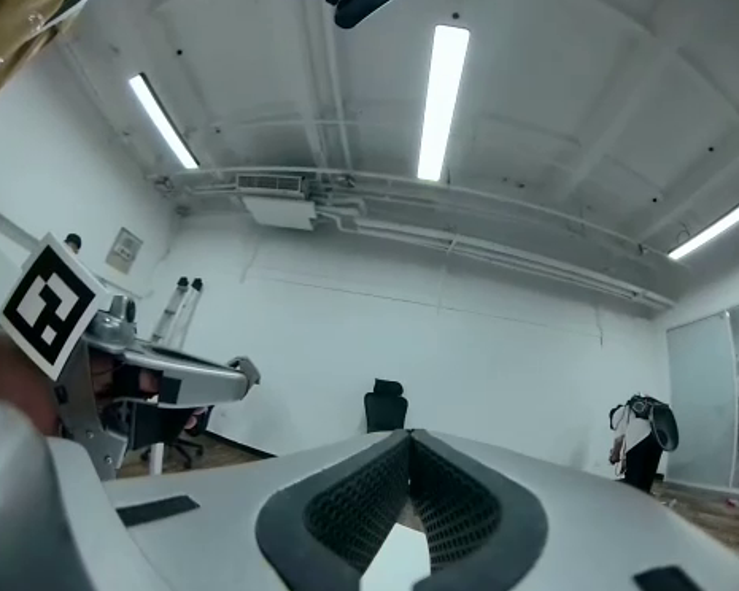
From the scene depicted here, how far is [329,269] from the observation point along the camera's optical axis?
3000 millimetres

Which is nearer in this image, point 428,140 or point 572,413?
point 428,140

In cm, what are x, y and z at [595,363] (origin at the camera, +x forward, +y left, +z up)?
(223.0, -292.6, -86.6)

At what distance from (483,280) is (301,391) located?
253.4 centimetres

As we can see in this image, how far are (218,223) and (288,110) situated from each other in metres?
2.11

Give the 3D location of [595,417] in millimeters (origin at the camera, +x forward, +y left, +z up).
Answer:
(1985, -2794, -1532)

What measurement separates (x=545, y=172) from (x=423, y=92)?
5.430 feet

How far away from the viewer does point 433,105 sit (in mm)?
1281

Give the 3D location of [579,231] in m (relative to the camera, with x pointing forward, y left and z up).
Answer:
(2.336, -2.645, 0.890)

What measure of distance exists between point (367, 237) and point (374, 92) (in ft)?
5.46

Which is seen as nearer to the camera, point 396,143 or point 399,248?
point 396,143

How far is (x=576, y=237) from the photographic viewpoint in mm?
2324

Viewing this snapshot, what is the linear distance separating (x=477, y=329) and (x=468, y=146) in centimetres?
211.2

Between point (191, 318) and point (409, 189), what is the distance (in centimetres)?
321.5

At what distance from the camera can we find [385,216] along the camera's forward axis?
9.572 ft

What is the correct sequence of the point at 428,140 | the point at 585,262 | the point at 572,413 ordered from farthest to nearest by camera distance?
the point at 585,262
the point at 572,413
the point at 428,140

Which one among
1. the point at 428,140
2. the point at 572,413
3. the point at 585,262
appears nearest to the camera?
the point at 428,140

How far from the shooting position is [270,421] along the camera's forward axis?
240.6cm

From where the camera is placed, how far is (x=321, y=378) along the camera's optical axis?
8.309ft

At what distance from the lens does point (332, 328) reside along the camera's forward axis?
2.73m

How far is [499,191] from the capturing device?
2629 mm

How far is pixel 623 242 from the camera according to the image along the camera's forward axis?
2.26 meters
